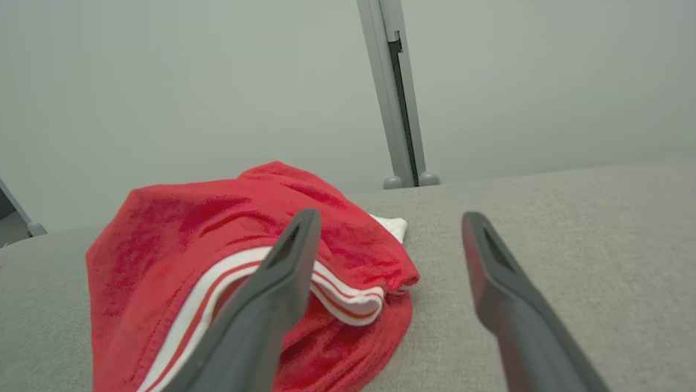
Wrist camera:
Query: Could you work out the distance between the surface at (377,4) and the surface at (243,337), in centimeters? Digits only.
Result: 60.3
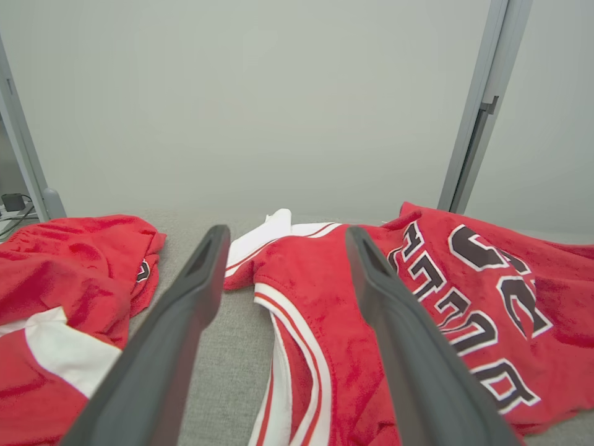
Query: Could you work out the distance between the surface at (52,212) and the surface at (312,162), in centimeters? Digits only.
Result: 70.5
